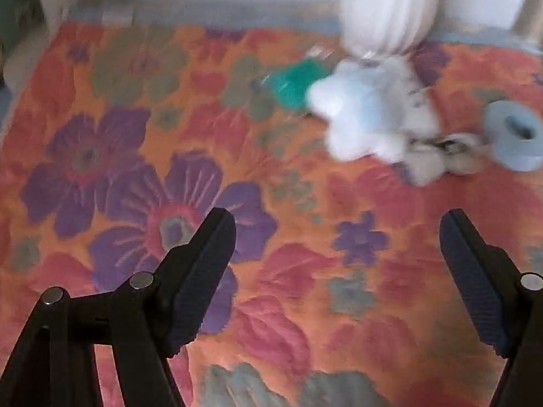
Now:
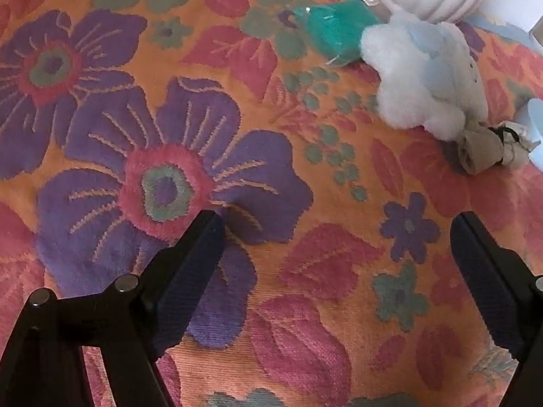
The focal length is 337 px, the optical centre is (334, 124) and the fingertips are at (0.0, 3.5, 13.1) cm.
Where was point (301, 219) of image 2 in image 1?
[270, 242]
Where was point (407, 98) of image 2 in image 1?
[351, 136]
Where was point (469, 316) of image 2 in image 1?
[419, 309]
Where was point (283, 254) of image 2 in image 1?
[256, 268]
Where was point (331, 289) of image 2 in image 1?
[293, 290]
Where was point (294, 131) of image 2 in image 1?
[263, 178]
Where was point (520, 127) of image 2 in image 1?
[467, 136]
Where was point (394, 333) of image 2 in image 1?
[345, 322]
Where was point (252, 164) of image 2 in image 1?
[233, 207]
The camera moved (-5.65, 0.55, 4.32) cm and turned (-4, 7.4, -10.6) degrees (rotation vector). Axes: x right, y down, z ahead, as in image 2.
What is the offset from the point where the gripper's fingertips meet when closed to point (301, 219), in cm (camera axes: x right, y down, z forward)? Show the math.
In image 1: (270, 242)
Lens distortion: small
Corrected for the turn = (270, 242) rotated by (4, -7.4, 10.6) degrees = (206, 202)
Disparity in x = 206 − 301 = -95 px
Pixels from centre = 206 − 334 = -128 px
Depth = (focal length × move right − pixels from centre × move ahead) ÷ disparity = (337 × (-5.65) − (-128) × 4.32) ÷ (-95) = (-1904.05 − (-552.96)) ÷ (-95) = -1351.09 ÷ (-95) = 14.2 cm
Right of the camera = (x − centre x) × depth ÷ focal length = (301 − 334) × 14.2 ÷ 337 = -1.4 cm
Down from the camera = (y − centre y) × depth ÷ focal length = (219 − 124) × 14.2 ÷ 337 = 4.0 cm
Offset = (right, down, depth) − fingertips = (-1.4, 4.0, 14.2) − (0.0, 3.5, 13.1) = (-1.4, 0.5, 1.1) cm
Between the fingers? maybe
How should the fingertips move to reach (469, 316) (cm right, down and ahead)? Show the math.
In image 1: (419, 309)
Lens distortion: too large to triangulate
Estimated depth ≈ 13.0 cm
Right of the camera ≈ 6.4 cm
Down from the camera ≈ 9.0 cm
Offset = (right, down, depth) − fingertips = (6.4, 9.0, 13.0) − (0.0, 3.5, 13.1) = (6.4, 5.5, -0.1) cm
Between the fingers? no
